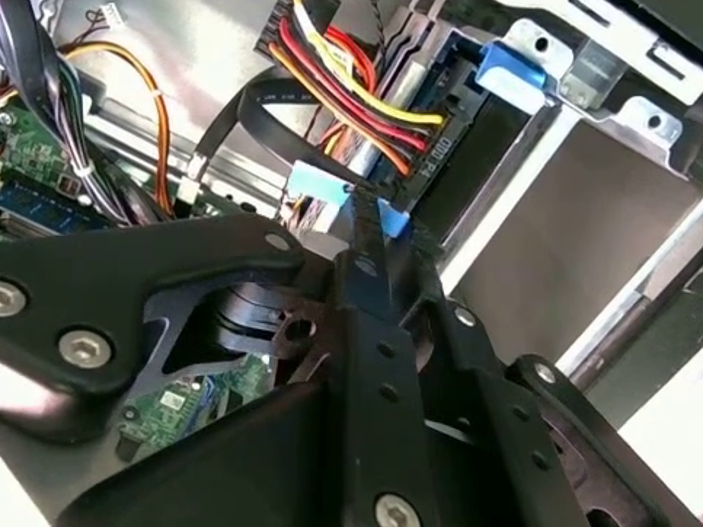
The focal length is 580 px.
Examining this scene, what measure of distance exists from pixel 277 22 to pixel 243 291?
0.091 m

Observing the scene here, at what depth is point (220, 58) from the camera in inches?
11.28

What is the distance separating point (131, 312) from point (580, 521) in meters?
0.065

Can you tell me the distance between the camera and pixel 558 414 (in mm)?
106

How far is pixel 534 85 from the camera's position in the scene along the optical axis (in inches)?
5.51

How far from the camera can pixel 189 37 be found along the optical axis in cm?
28.2

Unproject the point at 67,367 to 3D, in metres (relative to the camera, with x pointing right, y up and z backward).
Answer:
(-0.033, -0.012, -0.065)

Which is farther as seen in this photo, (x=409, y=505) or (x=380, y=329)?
(x=380, y=329)

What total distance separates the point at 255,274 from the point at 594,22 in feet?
0.297

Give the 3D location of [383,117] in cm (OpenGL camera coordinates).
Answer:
(0.8, 3.7, -14.7)

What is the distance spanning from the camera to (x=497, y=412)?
0.294ft

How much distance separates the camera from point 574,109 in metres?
0.149

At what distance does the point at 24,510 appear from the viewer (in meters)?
0.062

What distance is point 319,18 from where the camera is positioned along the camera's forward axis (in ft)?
0.523

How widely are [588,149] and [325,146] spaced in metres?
0.114

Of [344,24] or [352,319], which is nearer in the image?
[352,319]

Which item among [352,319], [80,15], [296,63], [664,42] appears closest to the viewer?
[352,319]

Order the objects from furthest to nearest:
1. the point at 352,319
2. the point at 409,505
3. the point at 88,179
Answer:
the point at 88,179, the point at 352,319, the point at 409,505

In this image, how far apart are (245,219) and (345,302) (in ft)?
0.091

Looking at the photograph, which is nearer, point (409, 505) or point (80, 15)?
point (409, 505)

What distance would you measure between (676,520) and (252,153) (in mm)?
260

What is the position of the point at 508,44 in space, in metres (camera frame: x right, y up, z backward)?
(0.037, 0.051, -0.138)

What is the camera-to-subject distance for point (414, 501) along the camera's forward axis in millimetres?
66
